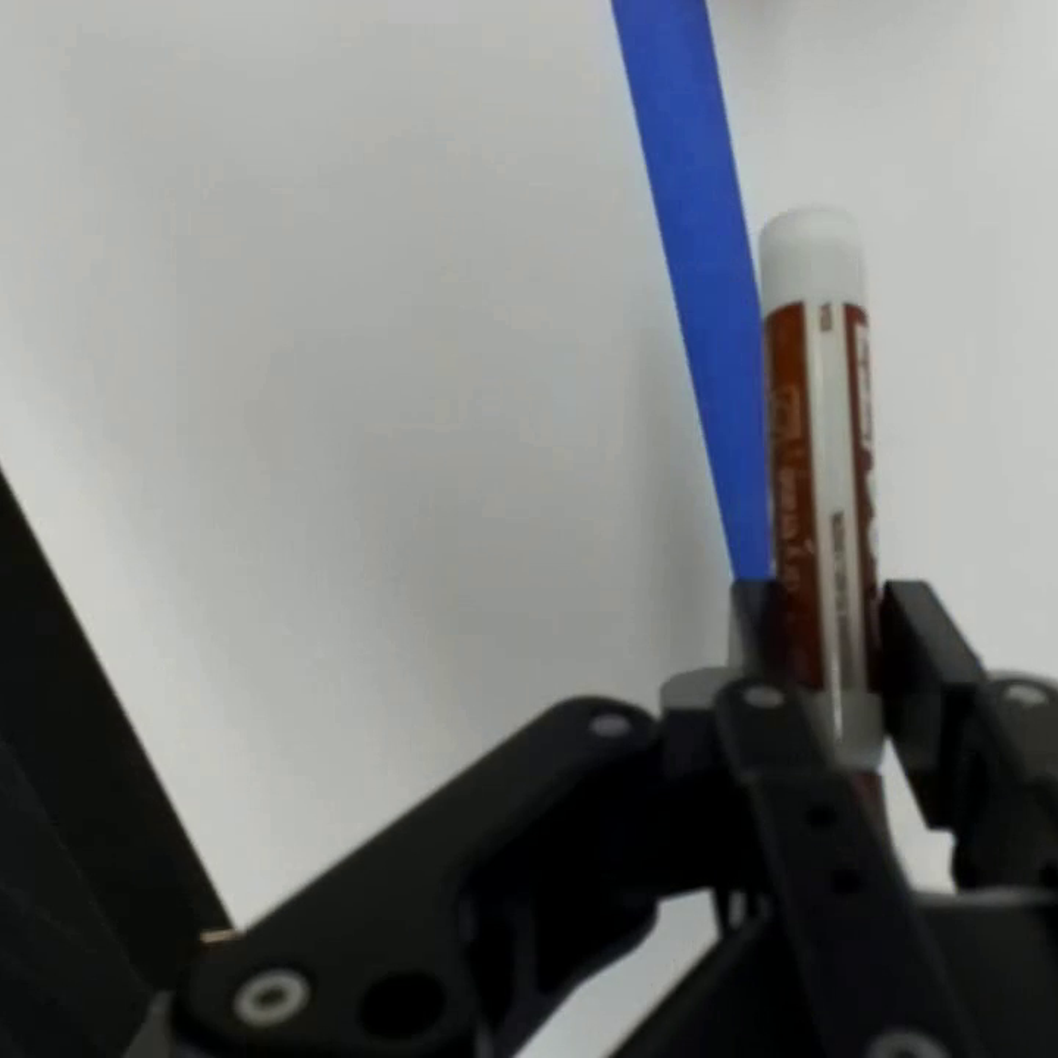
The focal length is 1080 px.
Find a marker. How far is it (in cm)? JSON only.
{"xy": [816, 325], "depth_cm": 16.6}
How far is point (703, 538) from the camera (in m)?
0.334
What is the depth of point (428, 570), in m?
0.353
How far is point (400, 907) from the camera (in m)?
0.092
